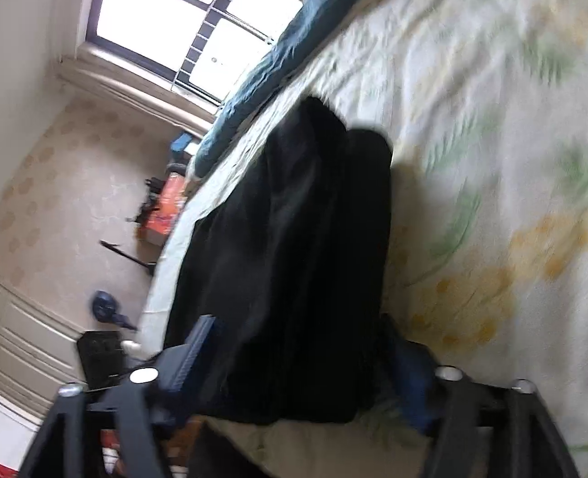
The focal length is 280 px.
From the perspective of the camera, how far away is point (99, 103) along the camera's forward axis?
2089 millimetres

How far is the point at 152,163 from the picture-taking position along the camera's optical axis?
93.05 inches

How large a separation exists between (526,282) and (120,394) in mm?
145

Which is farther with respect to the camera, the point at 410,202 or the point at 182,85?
the point at 182,85

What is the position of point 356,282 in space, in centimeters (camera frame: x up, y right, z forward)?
(-2.0, 2.8, 12.3)

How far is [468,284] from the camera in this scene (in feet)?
0.330

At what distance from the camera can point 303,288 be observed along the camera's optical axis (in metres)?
0.126

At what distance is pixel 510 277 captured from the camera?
84mm

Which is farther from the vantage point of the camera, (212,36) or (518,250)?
(212,36)

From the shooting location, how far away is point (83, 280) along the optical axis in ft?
5.891

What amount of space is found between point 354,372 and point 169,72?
256.1cm

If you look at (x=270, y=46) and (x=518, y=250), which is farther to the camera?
(x=270, y=46)

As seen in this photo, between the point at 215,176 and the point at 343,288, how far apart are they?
100.3cm

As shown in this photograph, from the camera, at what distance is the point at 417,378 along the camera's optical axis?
71 millimetres

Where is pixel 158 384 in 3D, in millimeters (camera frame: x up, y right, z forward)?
(-44, -42, 69)

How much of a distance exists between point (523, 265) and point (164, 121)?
2.553 m

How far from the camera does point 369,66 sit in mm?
318

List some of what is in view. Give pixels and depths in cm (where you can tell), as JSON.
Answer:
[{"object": "window", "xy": [194, 21]}, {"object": "pants", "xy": [294, 270], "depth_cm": 12.9}, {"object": "orange box", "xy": [164, 207], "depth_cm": 203.0}]
